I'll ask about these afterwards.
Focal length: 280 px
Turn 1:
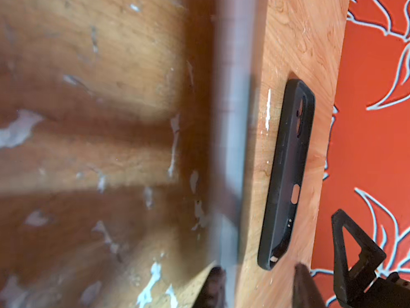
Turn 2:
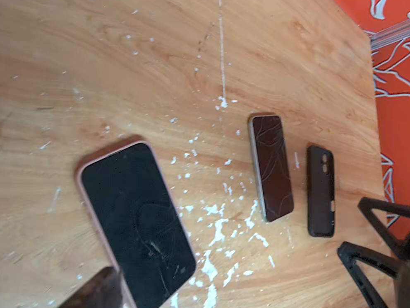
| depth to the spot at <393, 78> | 75 cm. |
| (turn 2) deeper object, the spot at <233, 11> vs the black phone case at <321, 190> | The black phone case at <321, 190>. |
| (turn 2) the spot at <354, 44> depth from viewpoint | 67 cm. |
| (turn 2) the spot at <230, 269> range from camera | 37 cm. |
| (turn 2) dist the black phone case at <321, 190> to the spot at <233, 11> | 33 cm. |
